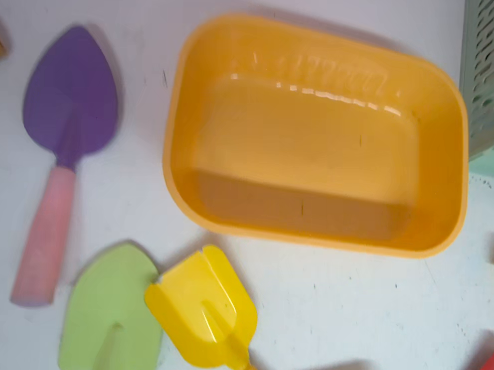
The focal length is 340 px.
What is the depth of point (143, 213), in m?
0.29
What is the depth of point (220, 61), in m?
0.30
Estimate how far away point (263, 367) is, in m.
0.29
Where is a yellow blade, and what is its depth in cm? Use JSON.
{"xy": [200, 304], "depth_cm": 27.8}
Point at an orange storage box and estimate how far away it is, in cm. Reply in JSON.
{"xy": [316, 136], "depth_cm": 33.0}
